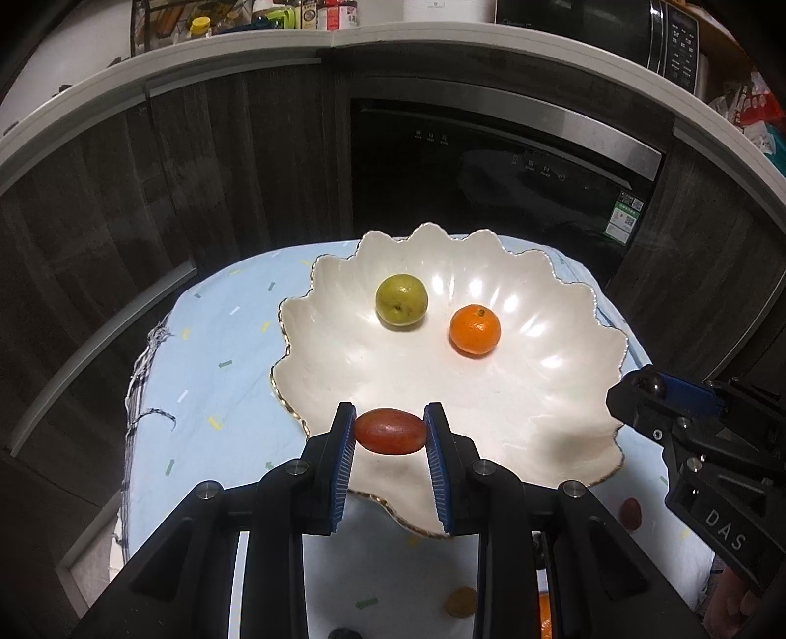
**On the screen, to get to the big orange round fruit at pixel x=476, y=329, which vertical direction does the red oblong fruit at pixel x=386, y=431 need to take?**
Up.

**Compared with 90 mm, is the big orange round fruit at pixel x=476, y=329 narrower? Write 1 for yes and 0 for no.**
1

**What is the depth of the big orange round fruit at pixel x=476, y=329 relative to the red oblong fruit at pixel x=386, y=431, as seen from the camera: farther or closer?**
Farther.

